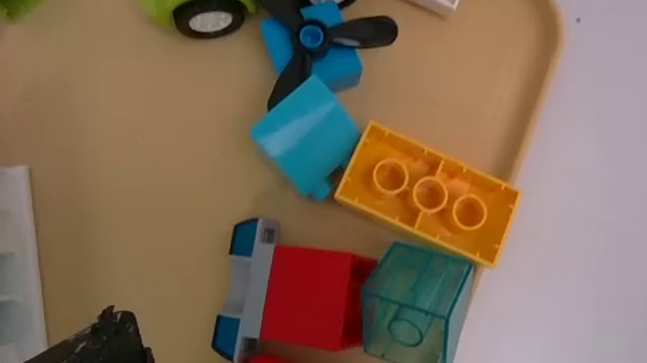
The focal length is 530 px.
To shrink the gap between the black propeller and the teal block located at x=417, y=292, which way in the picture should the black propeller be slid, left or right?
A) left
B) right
B

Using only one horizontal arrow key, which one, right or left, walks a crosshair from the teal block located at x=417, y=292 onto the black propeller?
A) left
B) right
A

